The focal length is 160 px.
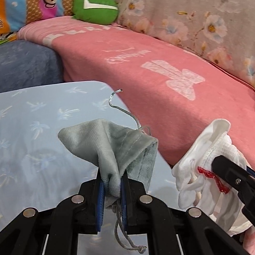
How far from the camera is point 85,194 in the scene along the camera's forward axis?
0.081m

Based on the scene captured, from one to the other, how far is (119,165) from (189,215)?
6.2cm

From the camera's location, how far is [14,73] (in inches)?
18.99

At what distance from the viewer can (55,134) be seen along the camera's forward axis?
0.965 feet

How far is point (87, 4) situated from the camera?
0.859 meters

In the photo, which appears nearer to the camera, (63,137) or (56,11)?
(63,137)

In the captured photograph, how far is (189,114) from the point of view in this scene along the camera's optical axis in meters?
0.426

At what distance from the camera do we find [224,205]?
119 mm

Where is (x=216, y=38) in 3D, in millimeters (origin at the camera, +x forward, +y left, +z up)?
(743, -555, 532)

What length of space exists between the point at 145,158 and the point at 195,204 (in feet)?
0.223

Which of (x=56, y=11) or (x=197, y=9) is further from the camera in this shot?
(x=56, y=11)

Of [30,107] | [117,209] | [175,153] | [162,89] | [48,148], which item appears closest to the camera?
[117,209]

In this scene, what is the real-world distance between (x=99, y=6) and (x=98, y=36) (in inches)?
18.72

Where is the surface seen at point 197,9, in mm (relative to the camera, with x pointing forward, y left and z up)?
(690, -442, 701)

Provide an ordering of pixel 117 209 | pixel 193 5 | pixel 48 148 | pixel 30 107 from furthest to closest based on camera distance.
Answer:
pixel 193 5 > pixel 30 107 > pixel 48 148 > pixel 117 209

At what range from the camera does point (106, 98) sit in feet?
1.374

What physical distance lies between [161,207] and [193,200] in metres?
0.077

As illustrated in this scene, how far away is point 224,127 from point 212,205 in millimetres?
79

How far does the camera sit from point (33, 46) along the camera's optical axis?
60.8 centimetres

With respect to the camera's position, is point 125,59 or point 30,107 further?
point 125,59

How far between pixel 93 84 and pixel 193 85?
35.2 centimetres

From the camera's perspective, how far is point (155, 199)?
7.7 centimetres

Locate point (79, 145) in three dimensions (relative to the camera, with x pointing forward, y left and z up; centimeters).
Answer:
(11.8, 3.7, -1.4)
